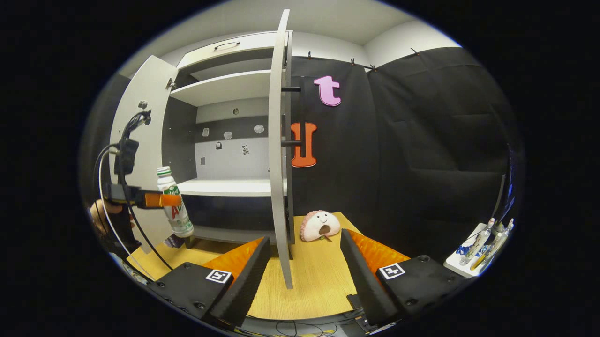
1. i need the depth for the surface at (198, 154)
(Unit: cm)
Roughly 68.4 centimetres.
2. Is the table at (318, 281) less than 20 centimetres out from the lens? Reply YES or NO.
NO
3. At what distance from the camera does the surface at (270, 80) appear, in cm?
The camera is 16.8 centimetres from the surface at (270, 80).
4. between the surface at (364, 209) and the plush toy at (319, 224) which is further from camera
Farther: the surface at (364, 209)
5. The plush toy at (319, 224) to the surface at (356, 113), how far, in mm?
They're about 898 millimetres apart.
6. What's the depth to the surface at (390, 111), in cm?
About 87.8 centimetres.
